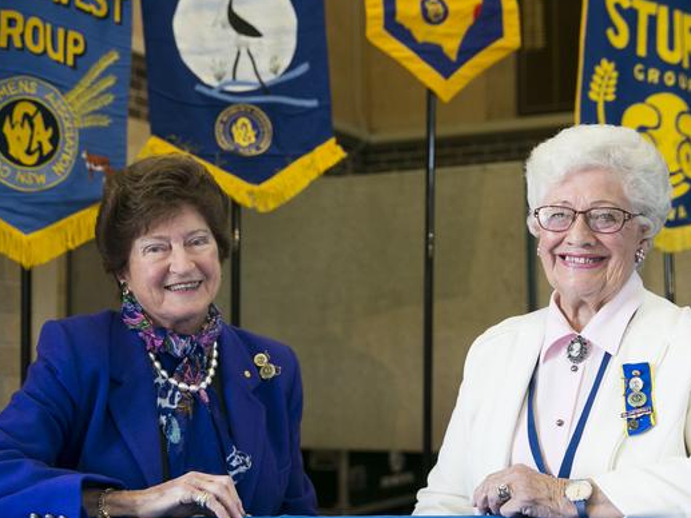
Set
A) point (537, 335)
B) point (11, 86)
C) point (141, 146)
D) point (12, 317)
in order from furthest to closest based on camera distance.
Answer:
point (141, 146) > point (12, 317) > point (11, 86) > point (537, 335)

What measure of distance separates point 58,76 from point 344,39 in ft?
17.1

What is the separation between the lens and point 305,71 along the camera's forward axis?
367 centimetres

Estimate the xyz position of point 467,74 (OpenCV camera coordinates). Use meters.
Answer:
(0.47, -0.72, 3.87)

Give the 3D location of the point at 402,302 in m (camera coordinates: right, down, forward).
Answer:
(0.33, 0.25, 5.77)

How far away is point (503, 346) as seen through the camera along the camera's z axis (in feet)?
6.56

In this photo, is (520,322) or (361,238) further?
(361,238)

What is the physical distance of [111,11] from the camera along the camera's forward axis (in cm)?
343

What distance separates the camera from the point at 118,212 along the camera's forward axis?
6.42 ft

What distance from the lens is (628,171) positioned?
1870 mm

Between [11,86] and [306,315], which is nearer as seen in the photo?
[11,86]

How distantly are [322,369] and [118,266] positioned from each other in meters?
3.87

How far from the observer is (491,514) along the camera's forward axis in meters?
1.63

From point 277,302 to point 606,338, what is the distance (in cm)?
419

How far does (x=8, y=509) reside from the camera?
1.63 meters

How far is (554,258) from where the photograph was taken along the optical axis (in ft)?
6.37

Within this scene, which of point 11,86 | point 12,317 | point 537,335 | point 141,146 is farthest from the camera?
point 141,146

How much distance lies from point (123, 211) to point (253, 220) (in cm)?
407

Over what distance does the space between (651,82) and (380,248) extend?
7.04ft

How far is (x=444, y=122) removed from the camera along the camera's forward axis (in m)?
8.29

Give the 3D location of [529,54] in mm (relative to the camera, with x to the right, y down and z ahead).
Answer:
(1519, -1690, 8168)

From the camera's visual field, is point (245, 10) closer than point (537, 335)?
No

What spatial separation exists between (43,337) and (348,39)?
22.0 ft
